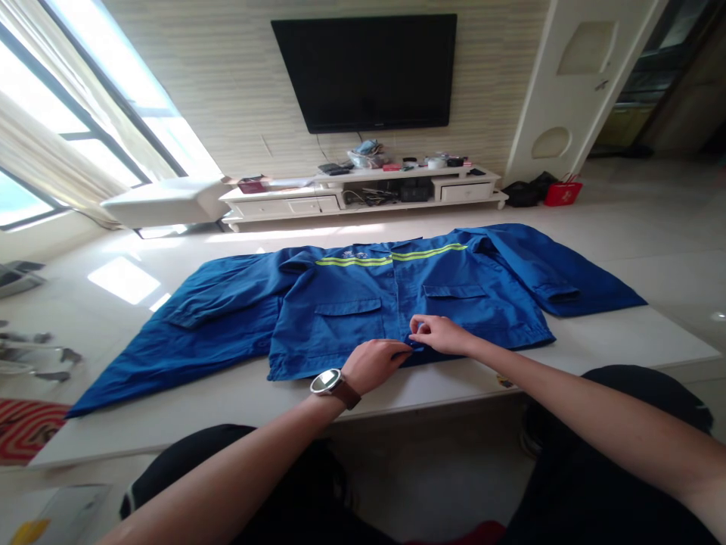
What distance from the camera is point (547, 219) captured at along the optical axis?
5.545 ft

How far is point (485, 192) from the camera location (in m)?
1.692

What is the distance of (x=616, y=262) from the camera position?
1.086 metres

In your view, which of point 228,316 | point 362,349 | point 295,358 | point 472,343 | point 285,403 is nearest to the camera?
point 472,343

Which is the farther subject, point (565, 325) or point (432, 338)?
point (565, 325)

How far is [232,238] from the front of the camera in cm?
212.8

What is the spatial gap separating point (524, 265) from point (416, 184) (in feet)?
4.768

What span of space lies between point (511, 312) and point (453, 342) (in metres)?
0.248

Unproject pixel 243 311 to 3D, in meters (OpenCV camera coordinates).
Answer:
(-0.292, 0.131, 0.653)

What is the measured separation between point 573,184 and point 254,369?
256.8 centimetres

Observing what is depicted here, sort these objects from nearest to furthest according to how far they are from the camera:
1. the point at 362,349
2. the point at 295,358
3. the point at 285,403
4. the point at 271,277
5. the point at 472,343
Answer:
the point at 472,343 < the point at 362,349 < the point at 285,403 < the point at 295,358 < the point at 271,277

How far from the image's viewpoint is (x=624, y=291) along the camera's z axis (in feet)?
1.550

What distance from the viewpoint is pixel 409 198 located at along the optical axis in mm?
1794

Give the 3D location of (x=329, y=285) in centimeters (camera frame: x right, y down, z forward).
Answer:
(-9.1, 5.1, 70.4)

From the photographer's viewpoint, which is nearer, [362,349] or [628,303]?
[362,349]

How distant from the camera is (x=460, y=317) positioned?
1.607ft

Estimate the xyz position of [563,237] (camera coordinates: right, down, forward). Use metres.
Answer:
(1.401, -0.327, 1.426)

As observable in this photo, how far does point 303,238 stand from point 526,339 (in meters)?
1.806

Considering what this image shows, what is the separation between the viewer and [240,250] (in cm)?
217.2

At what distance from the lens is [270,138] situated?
197.1 cm

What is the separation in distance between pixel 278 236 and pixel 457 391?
1.912 metres

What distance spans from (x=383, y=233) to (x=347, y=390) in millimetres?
1663

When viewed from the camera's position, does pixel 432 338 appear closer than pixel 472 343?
No
